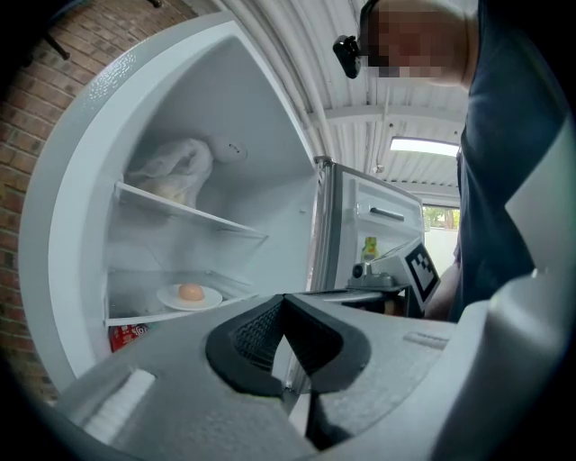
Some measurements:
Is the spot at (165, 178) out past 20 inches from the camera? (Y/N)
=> N.
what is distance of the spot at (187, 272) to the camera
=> Roughly 18 inches.
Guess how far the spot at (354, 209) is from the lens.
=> Roughly 15 inches.
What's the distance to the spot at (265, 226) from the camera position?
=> Roughly 19 inches.
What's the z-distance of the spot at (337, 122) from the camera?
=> Roughly 54 inches.
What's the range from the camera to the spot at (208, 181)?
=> Roughly 20 inches.
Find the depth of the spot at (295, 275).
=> Roughly 16 inches.
